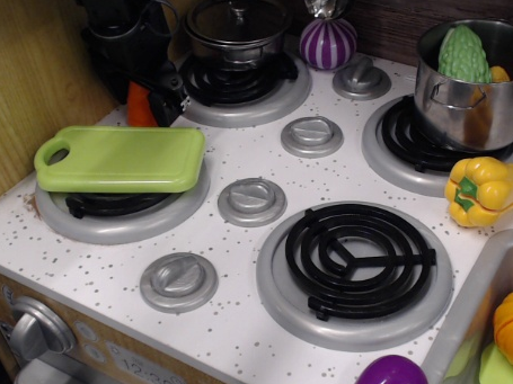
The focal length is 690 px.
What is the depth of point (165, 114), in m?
0.552
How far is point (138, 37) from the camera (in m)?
0.512
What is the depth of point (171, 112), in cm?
57.5
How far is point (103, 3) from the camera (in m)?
0.474
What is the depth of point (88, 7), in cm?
47.6
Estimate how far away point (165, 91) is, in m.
0.536
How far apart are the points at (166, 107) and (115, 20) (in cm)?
8.1
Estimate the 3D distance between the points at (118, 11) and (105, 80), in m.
0.096
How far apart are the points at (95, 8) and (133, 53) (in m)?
0.048
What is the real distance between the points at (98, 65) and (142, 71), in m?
0.050
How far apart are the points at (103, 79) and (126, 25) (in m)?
0.088
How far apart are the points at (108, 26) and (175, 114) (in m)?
0.105
